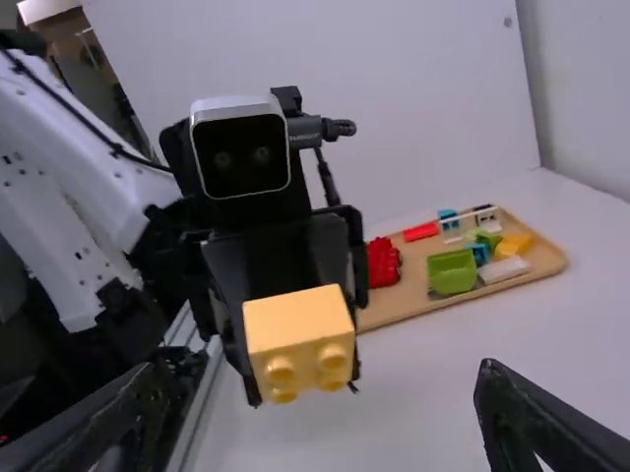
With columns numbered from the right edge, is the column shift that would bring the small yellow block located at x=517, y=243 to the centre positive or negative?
positive

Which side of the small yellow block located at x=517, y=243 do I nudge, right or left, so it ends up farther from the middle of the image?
left

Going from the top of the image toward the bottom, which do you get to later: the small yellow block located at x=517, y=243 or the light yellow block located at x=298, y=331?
the light yellow block

